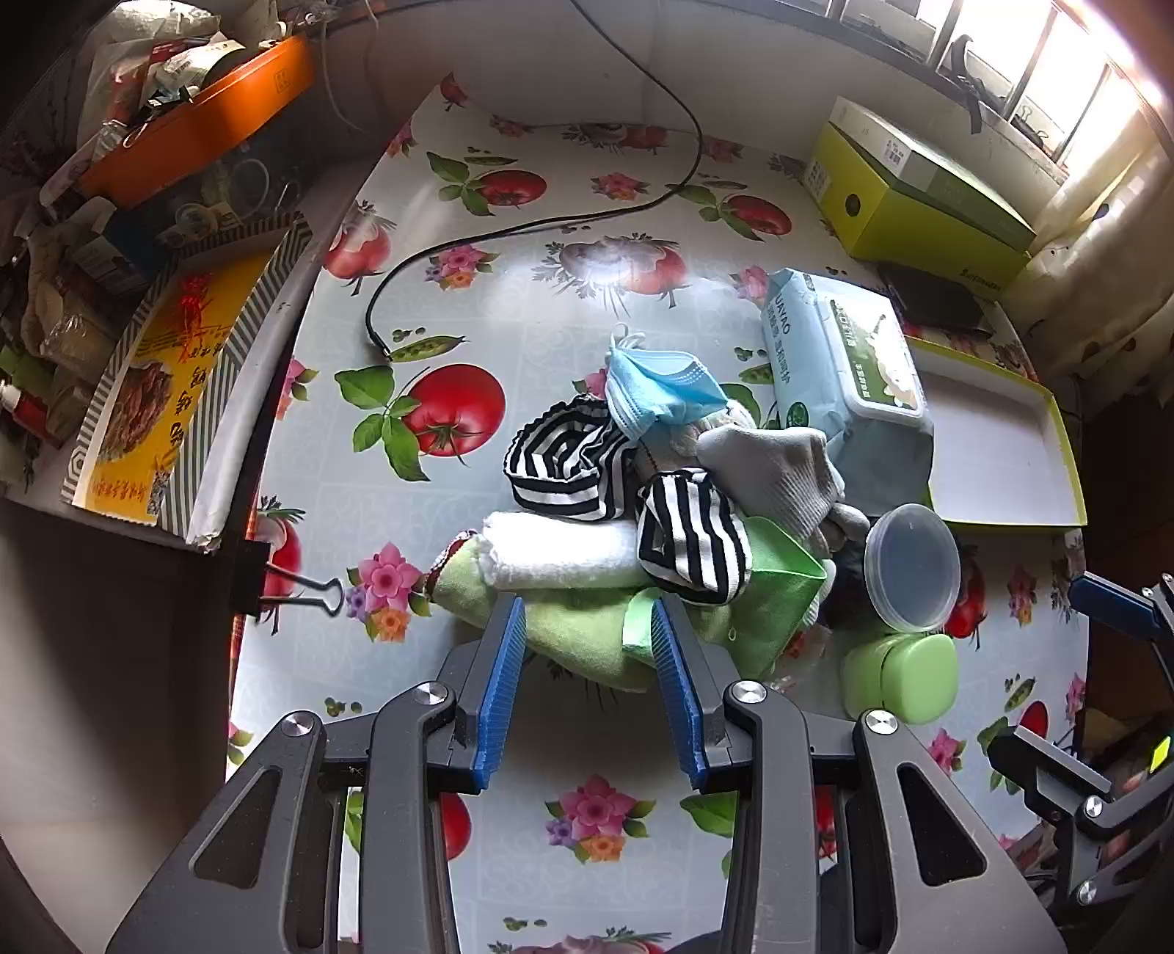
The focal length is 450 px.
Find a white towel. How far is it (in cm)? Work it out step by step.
Pixel: (523, 551)
Endpoints: (562, 519), (563, 588)
Size in the image = √((563 - 562)² + (588 - 519)²) = 69 px
Physical size ≈ 3.1 cm
Distance = focal length · physical size / size in the image = 450 · 3.1 / 69 = 20.2 cm
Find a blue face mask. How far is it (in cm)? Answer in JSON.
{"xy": [650, 385], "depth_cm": 22.3}
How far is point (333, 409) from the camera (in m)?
0.275
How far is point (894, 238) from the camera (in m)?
0.319
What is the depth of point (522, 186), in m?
0.362
